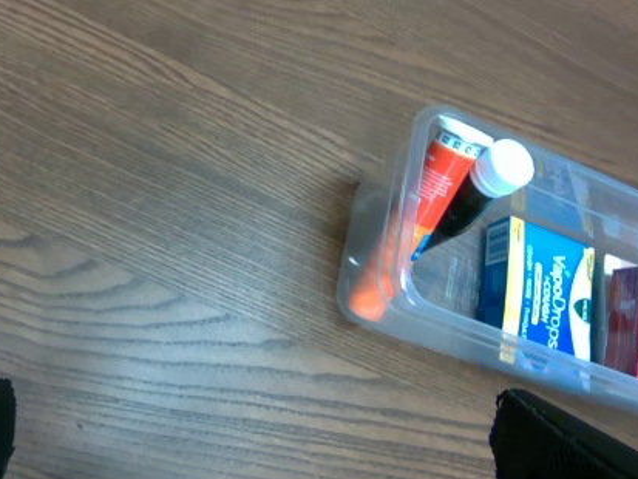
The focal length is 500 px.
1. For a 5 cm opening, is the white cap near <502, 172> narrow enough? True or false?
True.
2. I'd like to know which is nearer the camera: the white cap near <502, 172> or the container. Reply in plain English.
The white cap is the nearer one.
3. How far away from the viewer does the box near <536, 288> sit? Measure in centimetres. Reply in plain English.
Around 37.1 cm.
